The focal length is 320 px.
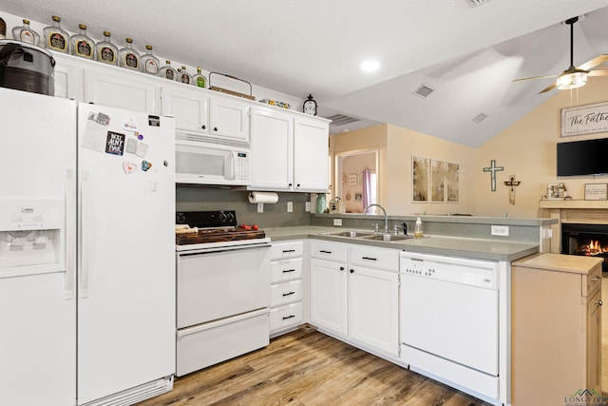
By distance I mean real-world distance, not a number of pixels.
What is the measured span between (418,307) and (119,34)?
2.92m

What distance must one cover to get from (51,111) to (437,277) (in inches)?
94.8

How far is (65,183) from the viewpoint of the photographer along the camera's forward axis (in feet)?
5.58

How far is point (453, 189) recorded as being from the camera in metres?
7.25

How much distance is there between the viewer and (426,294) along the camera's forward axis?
2117 millimetres

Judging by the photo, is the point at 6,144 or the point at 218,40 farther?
the point at 218,40

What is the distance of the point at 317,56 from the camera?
275cm

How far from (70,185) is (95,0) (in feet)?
3.96

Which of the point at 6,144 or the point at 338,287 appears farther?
the point at 338,287

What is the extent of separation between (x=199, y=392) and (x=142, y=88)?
214 centimetres

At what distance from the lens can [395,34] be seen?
2375mm

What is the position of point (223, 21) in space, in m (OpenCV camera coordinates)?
(-0.56, -1.27, 2.23)

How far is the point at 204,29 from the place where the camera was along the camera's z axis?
234 cm

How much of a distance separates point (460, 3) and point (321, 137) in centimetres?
184

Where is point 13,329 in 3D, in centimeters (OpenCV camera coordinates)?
(-143, 62, 157)

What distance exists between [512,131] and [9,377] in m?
8.63

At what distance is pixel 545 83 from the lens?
5.89m

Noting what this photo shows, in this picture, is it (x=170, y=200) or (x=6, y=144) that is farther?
(x=170, y=200)

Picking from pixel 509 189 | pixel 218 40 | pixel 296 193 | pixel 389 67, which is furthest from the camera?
pixel 509 189

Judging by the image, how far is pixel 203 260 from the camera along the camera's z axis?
7.46 feet

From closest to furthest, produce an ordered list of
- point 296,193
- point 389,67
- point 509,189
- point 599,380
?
point 599,380
point 389,67
point 296,193
point 509,189

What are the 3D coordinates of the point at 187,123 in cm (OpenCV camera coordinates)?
(-94, -64, 258)

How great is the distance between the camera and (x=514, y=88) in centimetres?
559
